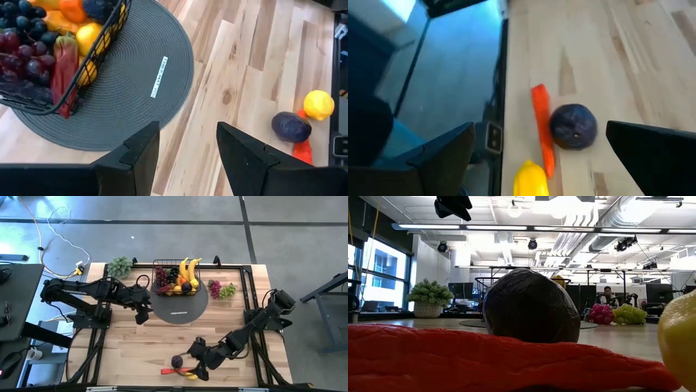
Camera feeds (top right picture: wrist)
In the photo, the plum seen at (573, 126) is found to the right of the gripper.
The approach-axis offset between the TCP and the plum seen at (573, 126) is 0.10 metres.
